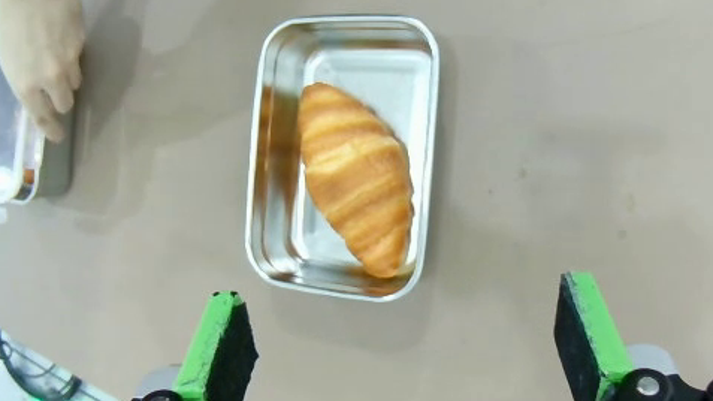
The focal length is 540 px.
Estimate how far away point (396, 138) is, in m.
0.386
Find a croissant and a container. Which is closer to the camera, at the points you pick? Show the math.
Croissant: at (355, 159), depth ≈ 34.9 cm
Container: at (381, 60), depth ≈ 39.3 cm
Depths: 34.9 < 39.3
Answer: croissant
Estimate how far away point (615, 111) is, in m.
0.348
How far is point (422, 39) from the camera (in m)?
0.370
